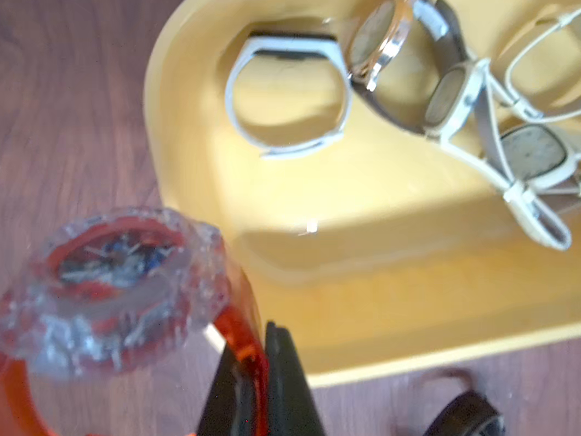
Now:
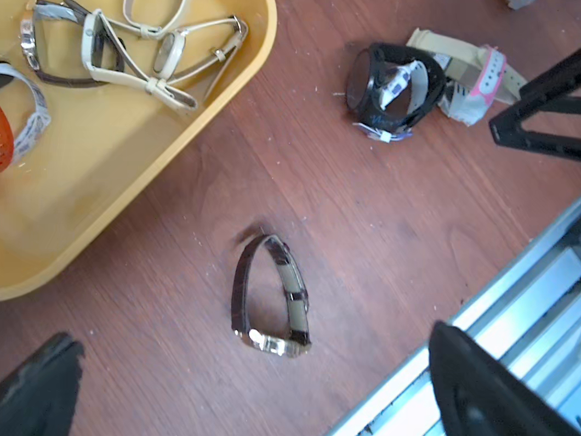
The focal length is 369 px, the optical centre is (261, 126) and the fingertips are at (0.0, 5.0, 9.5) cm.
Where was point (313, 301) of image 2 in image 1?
out of view
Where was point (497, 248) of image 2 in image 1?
out of view
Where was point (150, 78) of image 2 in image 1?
[516, 182]
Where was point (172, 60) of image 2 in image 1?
[552, 179]
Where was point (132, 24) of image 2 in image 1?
[510, 91]
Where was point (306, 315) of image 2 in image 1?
out of view
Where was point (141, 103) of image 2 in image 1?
[455, 176]
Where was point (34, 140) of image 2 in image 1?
[314, 151]
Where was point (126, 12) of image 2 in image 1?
[511, 71]
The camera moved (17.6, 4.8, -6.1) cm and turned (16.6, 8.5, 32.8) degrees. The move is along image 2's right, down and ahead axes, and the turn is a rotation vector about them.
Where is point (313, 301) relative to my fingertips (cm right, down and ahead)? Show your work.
Match in image 1: out of view, so can't triangulate
Depth by eye ≈ 26.5 cm
Right of the camera ≈ 3.8 cm
Down from the camera ≈ 11.7 cm
From the fingertips = (right, down, depth) − fingertips = (3.8, 11.7, 26.5) − (0.0, 5.0, 9.5) = (3.8, 6.7, 17.0) cm
Between the fingers? no
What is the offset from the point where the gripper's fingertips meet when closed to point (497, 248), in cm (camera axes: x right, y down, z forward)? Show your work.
Match in image 1: out of view, so can't triangulate
Depth by eye ≈ 28.6 cm
Right of the camera ≈ 18.4 cm
Down from the camera ≈ 8.8 cm
From the fingertips = (right, down, depth) − fingertips = (18.4, 8.8, 28.6) − (0.0, 5.0, 9.5) = (18.4, 3.8, 19.1) cm
Between the fingers? no
